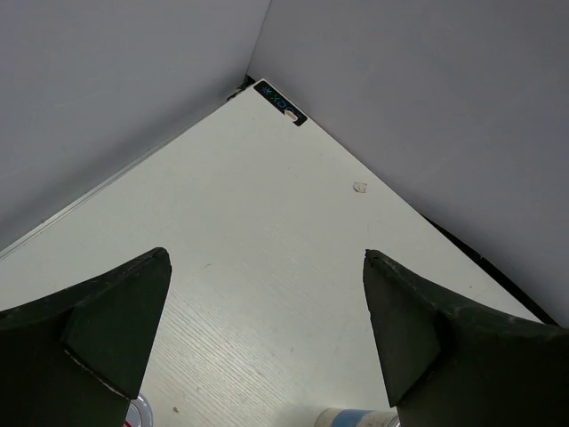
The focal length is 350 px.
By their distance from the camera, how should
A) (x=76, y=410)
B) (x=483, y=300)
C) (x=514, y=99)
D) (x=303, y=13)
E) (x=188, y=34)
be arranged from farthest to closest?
(x=483, y=300), (x=303, y=13), (x=514, y=99), (x=188, y=34), (x=76, y=410)

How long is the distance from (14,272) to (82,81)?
218 millimetres

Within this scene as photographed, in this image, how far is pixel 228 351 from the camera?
419 millimetres

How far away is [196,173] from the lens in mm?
510

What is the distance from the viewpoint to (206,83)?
0.562m

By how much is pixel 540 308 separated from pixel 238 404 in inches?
24.42

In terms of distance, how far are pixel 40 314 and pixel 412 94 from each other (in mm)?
563

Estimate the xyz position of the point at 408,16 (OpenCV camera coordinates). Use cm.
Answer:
(17.6, -26.9, 46.4)

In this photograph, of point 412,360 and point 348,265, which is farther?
point 348,265

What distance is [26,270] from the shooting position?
0.380 meters

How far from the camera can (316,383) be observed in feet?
1.443

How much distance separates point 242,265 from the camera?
18.62 inches

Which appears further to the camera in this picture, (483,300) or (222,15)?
(483,300)

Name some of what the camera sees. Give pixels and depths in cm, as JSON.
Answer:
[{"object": "sticker", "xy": [280, 101], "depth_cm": 63.7}]

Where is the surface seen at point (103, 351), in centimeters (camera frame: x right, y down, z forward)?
(-4.7, 3.6, 9.3)

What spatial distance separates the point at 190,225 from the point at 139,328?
362 millimetres

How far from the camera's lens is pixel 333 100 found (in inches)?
23.85

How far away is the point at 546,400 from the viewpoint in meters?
0.053
